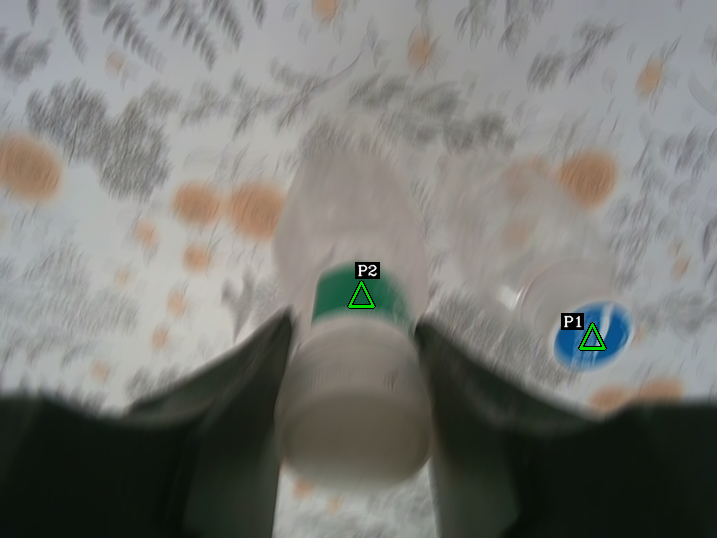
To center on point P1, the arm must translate right.
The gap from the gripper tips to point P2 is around 2 centimeters.
